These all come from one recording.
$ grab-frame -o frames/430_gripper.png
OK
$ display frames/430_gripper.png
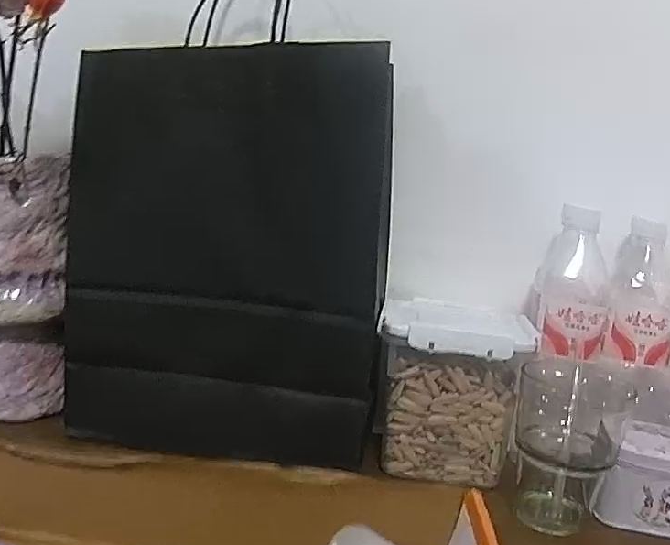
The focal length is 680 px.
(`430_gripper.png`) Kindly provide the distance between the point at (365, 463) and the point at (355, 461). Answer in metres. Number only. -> 0.030
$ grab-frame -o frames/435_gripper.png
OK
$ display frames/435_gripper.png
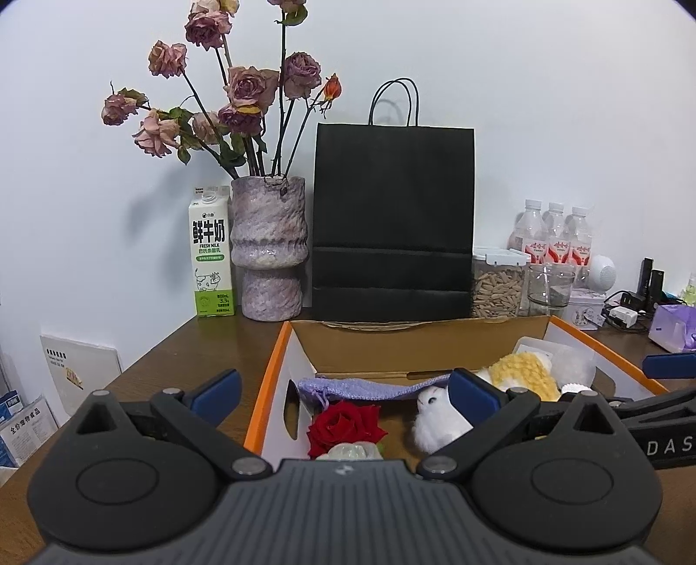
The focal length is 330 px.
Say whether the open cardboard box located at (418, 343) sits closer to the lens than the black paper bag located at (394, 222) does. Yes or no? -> Yes.
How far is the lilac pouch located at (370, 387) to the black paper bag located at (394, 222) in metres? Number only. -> 0.296
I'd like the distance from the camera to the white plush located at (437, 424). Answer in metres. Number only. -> 0.210
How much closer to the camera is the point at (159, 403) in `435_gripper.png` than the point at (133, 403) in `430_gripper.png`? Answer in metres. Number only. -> 0.445
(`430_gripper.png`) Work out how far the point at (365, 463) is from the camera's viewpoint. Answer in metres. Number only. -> 0.528
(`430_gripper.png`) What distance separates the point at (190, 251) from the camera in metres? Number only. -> 0.511
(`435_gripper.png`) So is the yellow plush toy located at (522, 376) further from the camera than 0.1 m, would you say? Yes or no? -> Yes.
